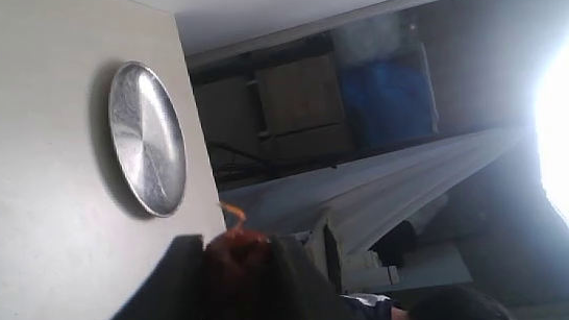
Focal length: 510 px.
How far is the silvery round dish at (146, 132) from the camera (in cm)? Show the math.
Real size ~ 20.2 cm
Edges: (127, 63), (168, 214)
Size in the image = sqrt((168 - 127)**2 + (214 - 63)**2) = 156 px
Distance from the camera = focal length * real size / size in the image = 510 * 20.2 / 156 = 66.0 cm
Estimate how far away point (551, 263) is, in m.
3.130
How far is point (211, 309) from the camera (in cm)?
10.8
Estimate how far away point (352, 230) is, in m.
2.214
